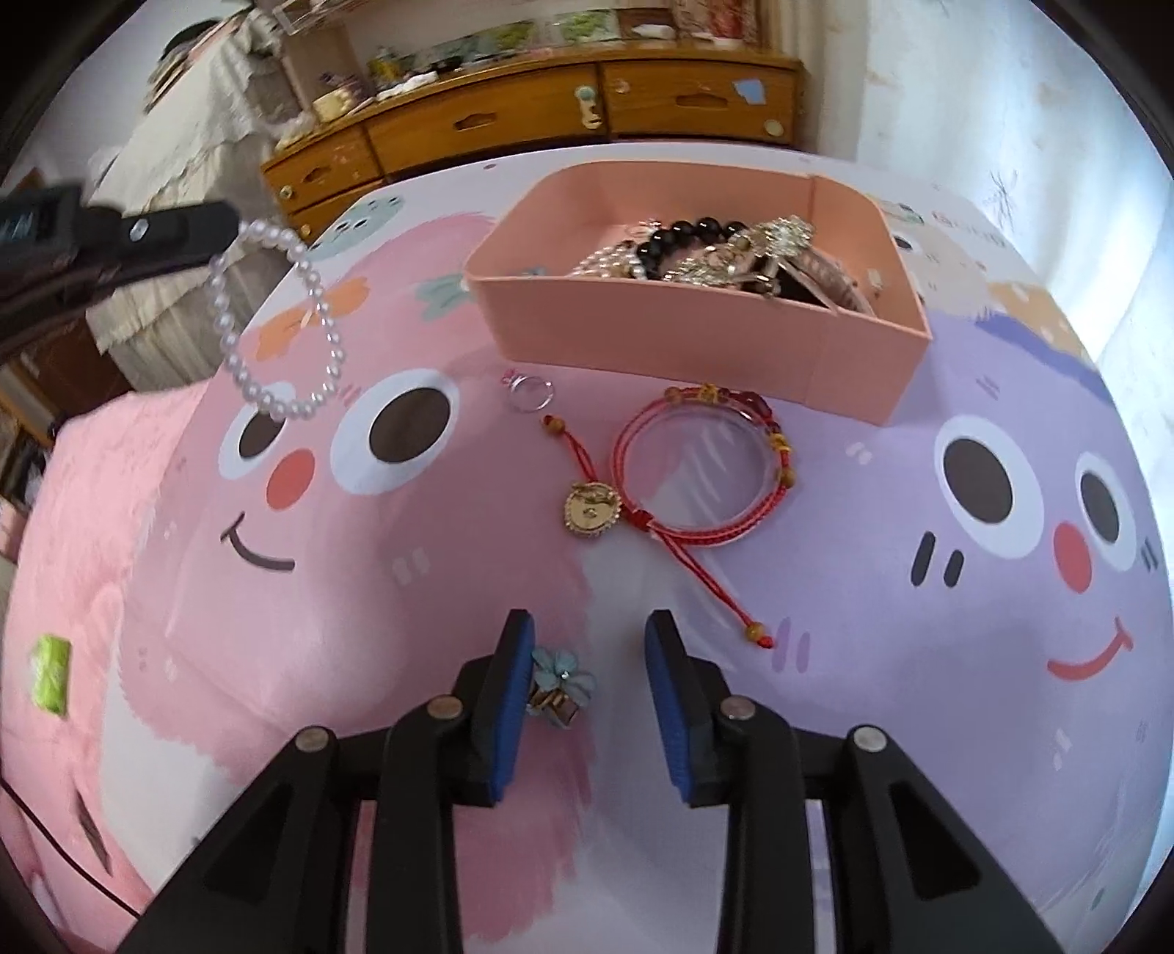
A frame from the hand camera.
what depth is the pink box at (841, 362) at
13.3 cm
gripper aperture needed for the small gold pendant at (593, 508)?
1.9 cm
how far away is the small gold pendant at (593, 508) from the camera in this shot
14.7 cm
